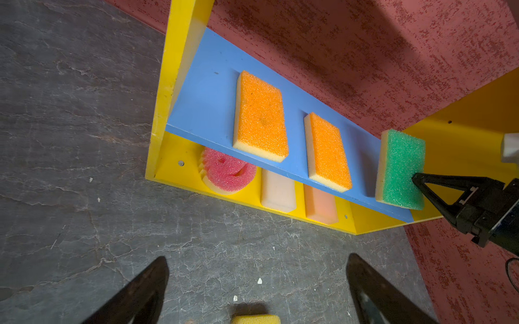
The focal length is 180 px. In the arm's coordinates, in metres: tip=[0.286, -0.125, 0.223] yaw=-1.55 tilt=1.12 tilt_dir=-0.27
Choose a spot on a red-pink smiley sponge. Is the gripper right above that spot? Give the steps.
Red-pink smiley sponge: pixel (228, 173)
Going straight down, the gripper lands at: (173, 280)
Gap right in the image ≈ 0.045 m
Gap up in the image ≈ 0.142 m
Image right, in the arm's axes = (cos(yaw), sin(yaw)) = (cos(-1.55), sin(-1.55)) = (0.021, -1.000)
Image up, in the arm's axes = (-sin(yaw), cos(yaw)) = (1.000, 0.021)
Move = gap right × image right + gap up × image up = 0.045 × (0.021, -1.000) + 0.142 × (1.000, 0.021) = (0.143, -0.042) m
Goal = tip + move = (0.286, -0.125) + (0.143, -0.042) = (0.429, -0.167) m
Distance to move = √(0.143² + (-0.042)²) = 0.149 m
Lined up (within 0.02 m)? 0.149 ≥ 0.02, so no
